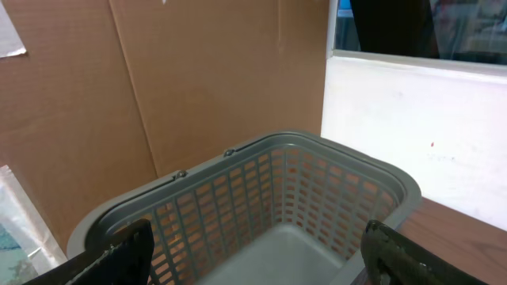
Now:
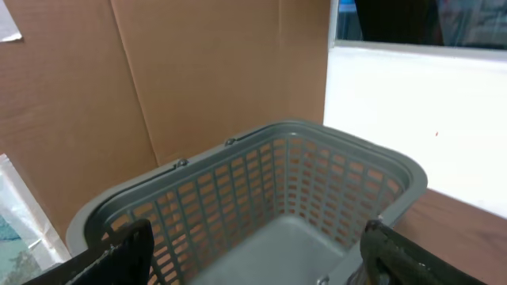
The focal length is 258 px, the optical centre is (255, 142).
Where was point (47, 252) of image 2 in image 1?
[47, 261]
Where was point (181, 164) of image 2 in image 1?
[180, 175]
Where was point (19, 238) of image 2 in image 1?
[19, 247]
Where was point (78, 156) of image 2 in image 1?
[79, 166]
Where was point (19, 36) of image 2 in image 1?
[23, 50]
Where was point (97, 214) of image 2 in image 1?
[98, 225]
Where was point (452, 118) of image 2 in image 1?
[447, 129]
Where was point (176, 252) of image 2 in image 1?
[174, 261]
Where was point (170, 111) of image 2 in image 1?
[170, 121]
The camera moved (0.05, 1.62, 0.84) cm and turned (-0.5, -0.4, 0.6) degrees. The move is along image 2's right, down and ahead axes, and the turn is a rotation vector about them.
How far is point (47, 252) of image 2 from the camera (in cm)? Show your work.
Same point in image 1: (47, 261)
Lens distortion: small
With the camera's turn undone = (47, 261) rotated by (0.5, 0.4, -0.6) degrees = (52, 260)
Parallax in y = 260 − 252 = 8 px, too small to triangulate
Depth ≈ 44.6 cm
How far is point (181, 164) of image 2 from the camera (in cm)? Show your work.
Same point in image 1: (180, 175)
Lens distortion: small
With the camera's turn undone = (180, 175) rotated by (0.5, 0.4, -0.6) degrees = (182, 173)
Parallax in y = 173 − 164 = 9 px, too small to triangulate
Depth ≈ 41.2 cm
